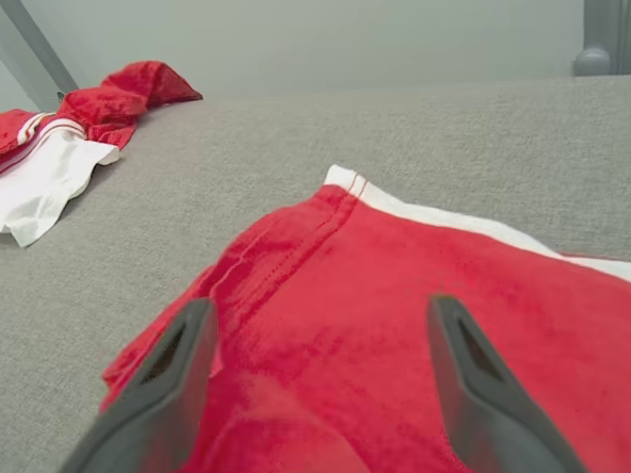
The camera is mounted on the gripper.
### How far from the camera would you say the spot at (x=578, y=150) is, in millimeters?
287 millimeters

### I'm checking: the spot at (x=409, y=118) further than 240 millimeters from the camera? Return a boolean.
True

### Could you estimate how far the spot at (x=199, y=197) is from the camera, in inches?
14.6 inches

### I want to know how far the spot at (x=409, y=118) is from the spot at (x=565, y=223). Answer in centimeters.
15.1 centimeters

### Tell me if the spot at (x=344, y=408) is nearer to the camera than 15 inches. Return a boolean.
True

